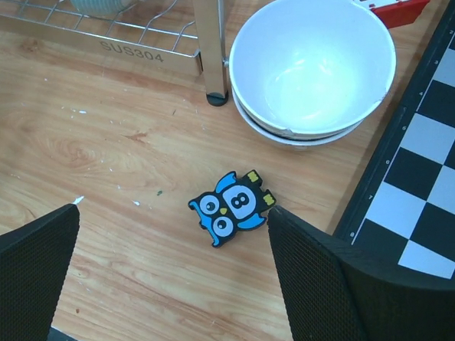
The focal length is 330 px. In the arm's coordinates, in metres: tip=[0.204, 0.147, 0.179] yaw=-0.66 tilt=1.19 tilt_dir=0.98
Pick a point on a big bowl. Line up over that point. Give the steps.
Big bowl: at (313, 54)
Going straight down, the gripper lands at: (210, 245)
Offset right in the picture ~ 0.098 m
Offset up in the picture ~ 0.152 m
Picture right, in the arm's axes = (cos(yaw), sin(yaw)) = (cos(-0.66), sin(-0.66)) = (0.790, -0.613)
Picture up, in the arm's axes = (-sin(yaw), cos(yaw)) = (0.613, 0.790)
Move = offset right * picture right + offset up * picture up = 0.098 * (0.790, -0.613) + 0.152 * (0.613, 0.790) = (0.171, 0.060) m
Goal = tip + move = (0.204, 0.147) + (0.171, 0.060) = (0.375, 0.207) m
Distance to move = sqrt(0.171**2 + 0.060**2) = 0.181 m
Lined up to begin with (within 0.02 m)? 0.181 >= 0.02, so no
